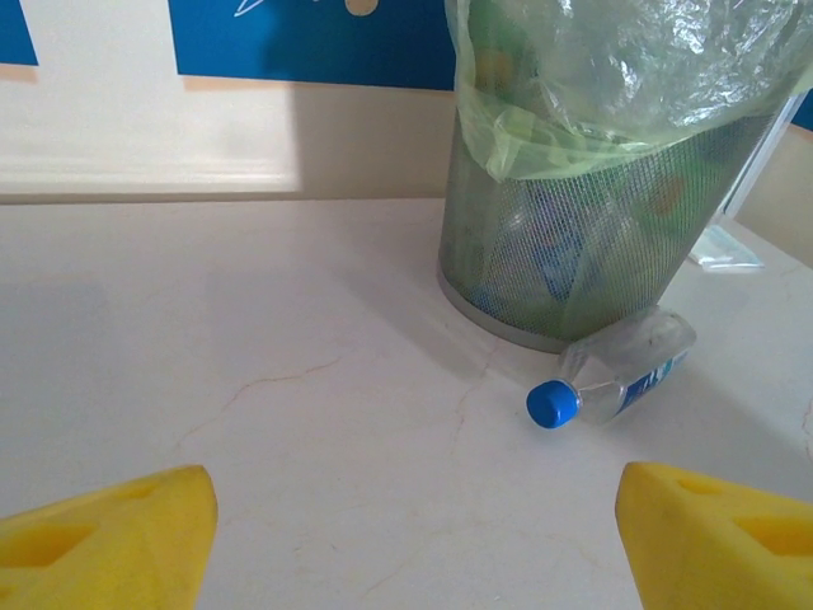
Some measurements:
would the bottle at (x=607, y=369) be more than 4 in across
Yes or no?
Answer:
no
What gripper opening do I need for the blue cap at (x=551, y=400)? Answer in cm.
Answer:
3.4 cm
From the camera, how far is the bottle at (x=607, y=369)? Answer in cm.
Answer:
35.7 cm
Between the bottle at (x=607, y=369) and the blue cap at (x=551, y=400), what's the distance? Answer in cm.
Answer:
5.6 cm
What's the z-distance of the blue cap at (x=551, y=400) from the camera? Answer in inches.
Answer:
13.1 in
